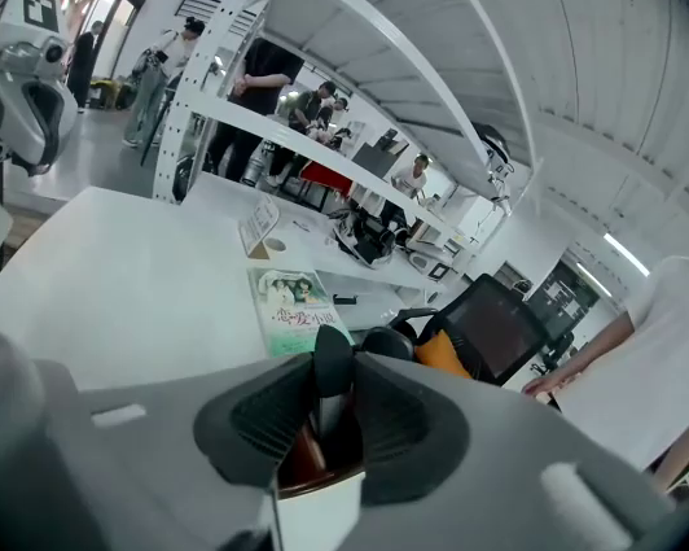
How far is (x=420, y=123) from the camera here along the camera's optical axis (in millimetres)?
899

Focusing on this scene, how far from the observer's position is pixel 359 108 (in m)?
3.84

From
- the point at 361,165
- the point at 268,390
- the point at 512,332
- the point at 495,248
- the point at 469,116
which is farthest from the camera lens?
the point at 495,248

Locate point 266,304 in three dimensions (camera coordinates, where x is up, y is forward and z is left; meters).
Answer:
(-0.049, 0.314, 0.131)

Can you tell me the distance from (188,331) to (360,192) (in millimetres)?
3939

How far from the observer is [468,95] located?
0.85 m

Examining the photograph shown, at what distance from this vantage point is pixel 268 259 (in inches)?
16.94

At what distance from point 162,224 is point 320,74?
19.065 ft

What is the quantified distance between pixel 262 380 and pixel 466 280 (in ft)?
17.92

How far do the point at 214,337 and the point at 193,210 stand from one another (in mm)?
363

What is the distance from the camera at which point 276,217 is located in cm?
38.1

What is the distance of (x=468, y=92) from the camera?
0.83 meters

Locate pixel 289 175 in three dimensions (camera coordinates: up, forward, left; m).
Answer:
(1.358, 2.408, 0.750)

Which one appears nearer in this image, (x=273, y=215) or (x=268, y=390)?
(x=268, y=390)

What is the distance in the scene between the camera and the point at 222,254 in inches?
14.01

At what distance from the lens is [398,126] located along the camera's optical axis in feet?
3.47

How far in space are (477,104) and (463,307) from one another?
132.7cm

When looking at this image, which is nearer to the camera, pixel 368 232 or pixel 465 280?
pixel 368 232

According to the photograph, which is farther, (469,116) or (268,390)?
(469,116)

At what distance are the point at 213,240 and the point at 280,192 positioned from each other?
2.42m

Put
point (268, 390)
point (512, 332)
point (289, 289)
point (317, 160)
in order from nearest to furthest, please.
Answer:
point (268, 390), point (289, 289), point (317, 160), point (512, 332)

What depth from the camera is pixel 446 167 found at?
138.2 centimetres

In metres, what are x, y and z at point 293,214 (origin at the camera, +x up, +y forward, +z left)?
(0.325, 0.994, 0.274)
